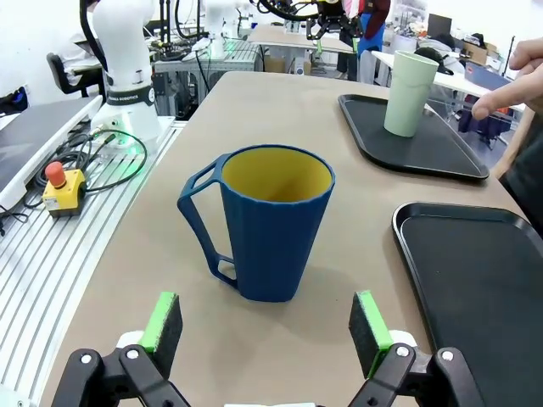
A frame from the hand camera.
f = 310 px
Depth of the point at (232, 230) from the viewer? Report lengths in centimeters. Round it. Depth: 21 centimeters.
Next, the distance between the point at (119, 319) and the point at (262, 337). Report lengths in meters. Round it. That's roughly 0.13 meters.
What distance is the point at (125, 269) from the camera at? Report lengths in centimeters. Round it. Approximately 28 centimeters.
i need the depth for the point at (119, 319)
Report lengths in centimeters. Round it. Roughly 23 centimeters from the viewpoint.
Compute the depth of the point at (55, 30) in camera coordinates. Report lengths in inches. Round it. Close to 84 inches.
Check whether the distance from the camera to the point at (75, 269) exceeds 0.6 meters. No.
